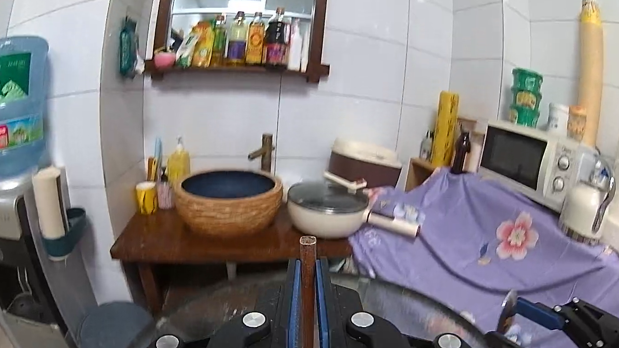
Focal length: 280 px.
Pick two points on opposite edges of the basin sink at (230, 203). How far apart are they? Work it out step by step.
Real span: about 35.6 cm
Endpoints: (173, 203), (281, 203)
Span in pixels = 281 - 173 = 108 px
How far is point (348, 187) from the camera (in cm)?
96.9
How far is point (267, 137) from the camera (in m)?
1.101
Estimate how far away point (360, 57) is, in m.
1.160
